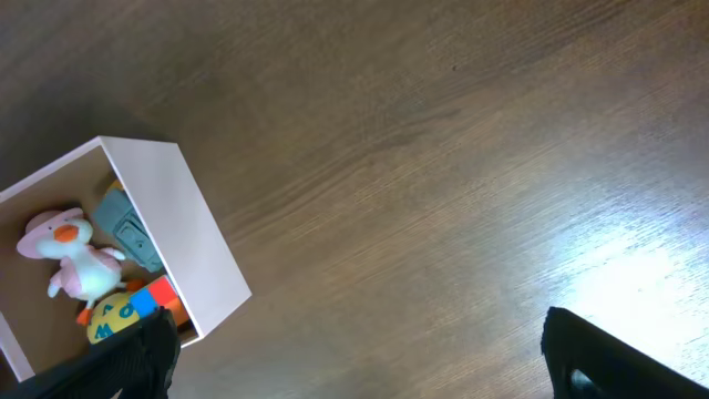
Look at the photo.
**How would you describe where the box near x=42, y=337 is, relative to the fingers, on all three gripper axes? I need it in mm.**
Roughly 307mm left, 201mm down and 190mm forward.

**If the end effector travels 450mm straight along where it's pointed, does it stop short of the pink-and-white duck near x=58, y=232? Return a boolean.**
false

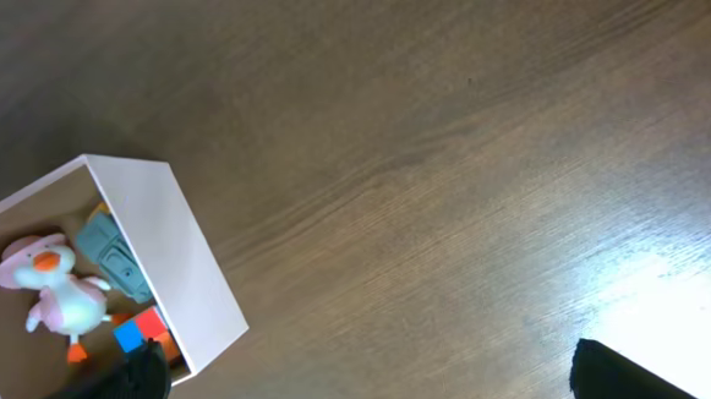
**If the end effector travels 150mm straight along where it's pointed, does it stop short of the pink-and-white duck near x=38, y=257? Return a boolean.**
true

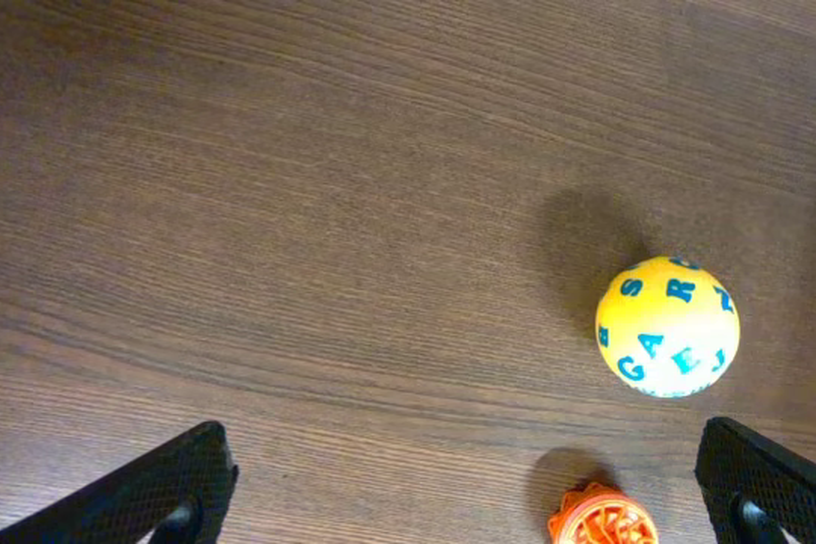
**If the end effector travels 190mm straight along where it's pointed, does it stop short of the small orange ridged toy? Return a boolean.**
false

